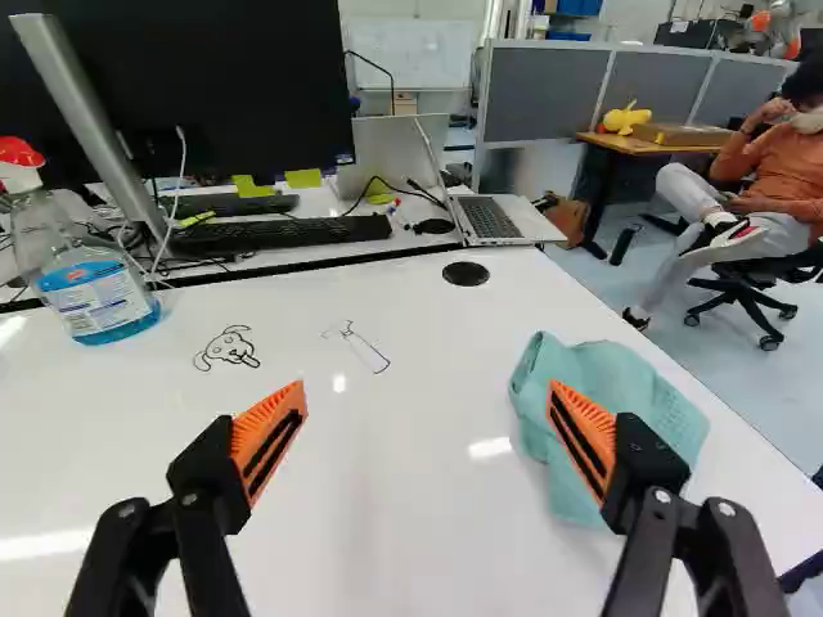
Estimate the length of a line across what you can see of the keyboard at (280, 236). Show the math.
Physical span ≈ 44.1 cm
Edges: (171, 241), (391, 231)
Span in pixels = √((391 − 171)² + (241 − 231)²) = 220 px
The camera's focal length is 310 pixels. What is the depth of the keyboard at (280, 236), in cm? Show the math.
Distance from the camera = focal length × physical span / span in pixels = 310 × 44.1 / 220 = 62.1 cm
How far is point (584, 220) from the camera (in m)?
2.262
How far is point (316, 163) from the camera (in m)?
0.648
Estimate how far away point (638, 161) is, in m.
2.320
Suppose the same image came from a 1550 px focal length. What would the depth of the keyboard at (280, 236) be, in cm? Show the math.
Distance from the camera = focal length × physical span / span in pixels = 1550 × 44.1 / 220 = 310.7 cm
